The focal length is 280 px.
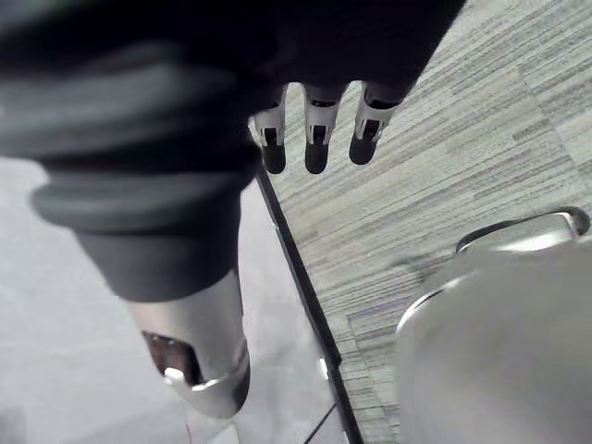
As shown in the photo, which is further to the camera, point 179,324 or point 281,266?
point 281,266

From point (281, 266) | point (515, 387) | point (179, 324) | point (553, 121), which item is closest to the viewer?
point (179, 324)

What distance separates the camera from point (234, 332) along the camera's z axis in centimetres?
7.7

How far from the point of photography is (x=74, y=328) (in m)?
0.308

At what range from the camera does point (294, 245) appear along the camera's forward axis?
744 millimetres

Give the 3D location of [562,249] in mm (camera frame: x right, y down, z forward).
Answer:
(149, 10, 150)

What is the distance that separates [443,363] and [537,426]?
0.138 feet

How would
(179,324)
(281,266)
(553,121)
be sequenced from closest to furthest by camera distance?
(179,324) < (553,121) < (281,266)

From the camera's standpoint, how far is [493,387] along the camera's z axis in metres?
0.099

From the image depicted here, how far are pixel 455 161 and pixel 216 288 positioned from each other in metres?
0.620

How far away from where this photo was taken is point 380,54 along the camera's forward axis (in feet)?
0.198

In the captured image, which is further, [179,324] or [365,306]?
[365,306]

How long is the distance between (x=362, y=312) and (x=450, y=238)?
247 millimetres

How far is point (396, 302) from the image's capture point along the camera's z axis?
0.607 metres

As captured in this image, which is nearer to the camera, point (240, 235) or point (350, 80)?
point (350, 80)

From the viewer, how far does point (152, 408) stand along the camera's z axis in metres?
0.334

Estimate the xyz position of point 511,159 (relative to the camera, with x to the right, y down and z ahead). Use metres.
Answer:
(0.407, -0.132, 0.509)

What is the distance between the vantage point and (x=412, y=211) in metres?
0.594

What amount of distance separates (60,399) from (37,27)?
1.205ft

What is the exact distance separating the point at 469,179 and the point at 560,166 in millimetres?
135

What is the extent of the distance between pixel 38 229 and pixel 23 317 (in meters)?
0.102

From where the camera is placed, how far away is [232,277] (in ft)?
0.235

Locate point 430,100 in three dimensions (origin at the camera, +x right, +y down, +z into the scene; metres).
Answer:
(0.294, -0.273, 0.581)
